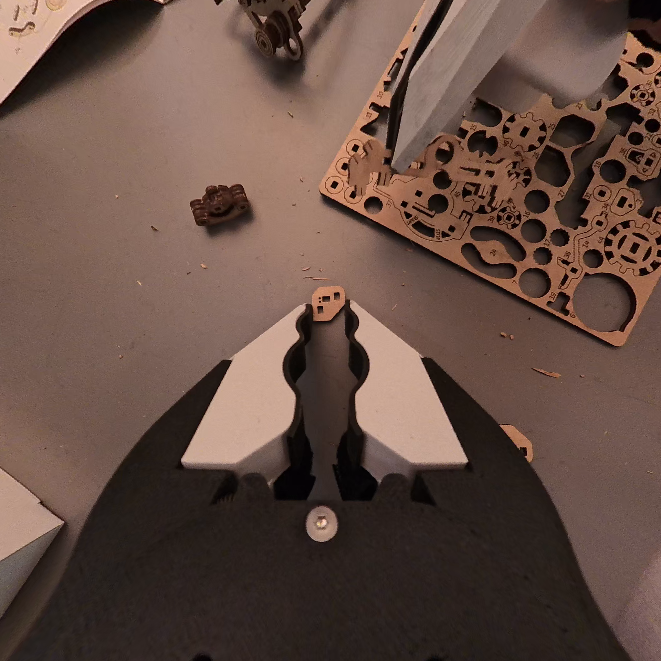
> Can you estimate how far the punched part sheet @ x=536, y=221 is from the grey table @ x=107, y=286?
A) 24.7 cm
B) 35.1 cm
A
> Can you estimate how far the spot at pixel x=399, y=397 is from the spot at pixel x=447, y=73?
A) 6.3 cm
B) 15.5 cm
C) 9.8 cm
C
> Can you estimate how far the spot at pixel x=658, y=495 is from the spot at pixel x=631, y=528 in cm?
2.1 cm
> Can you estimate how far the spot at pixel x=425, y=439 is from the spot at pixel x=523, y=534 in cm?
2.4 cm
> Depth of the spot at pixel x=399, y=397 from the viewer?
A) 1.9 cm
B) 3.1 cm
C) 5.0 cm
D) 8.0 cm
D
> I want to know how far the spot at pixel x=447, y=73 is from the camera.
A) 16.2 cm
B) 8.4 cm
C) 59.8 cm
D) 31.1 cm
B
